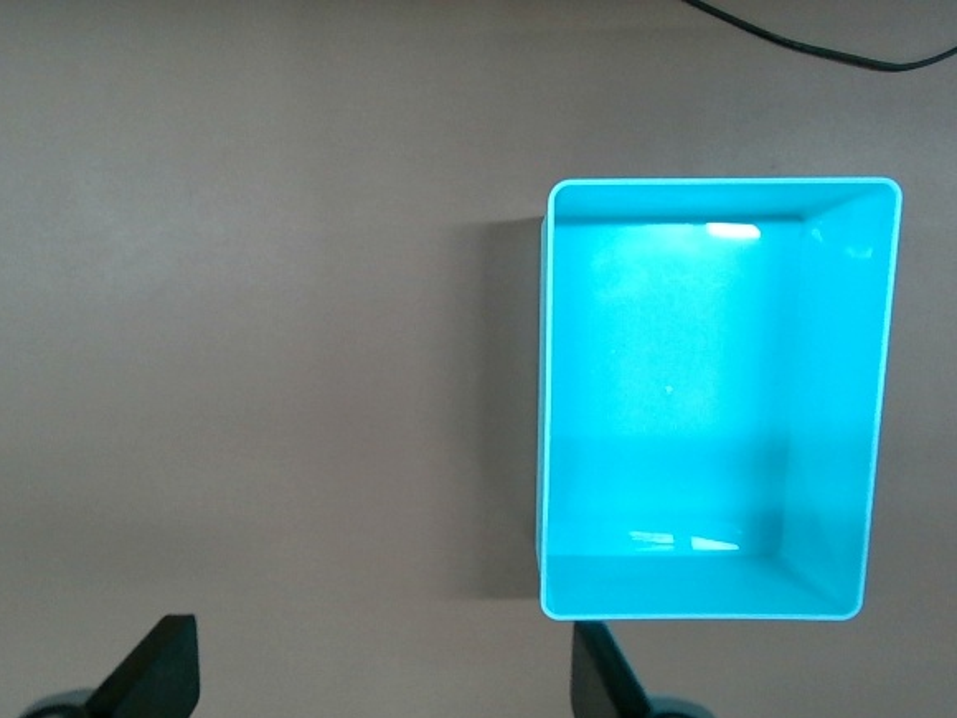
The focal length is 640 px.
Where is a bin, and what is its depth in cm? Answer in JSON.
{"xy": [693, 382], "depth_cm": 55.5}
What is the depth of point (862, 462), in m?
0.469
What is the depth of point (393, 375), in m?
0.561
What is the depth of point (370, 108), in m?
0.525
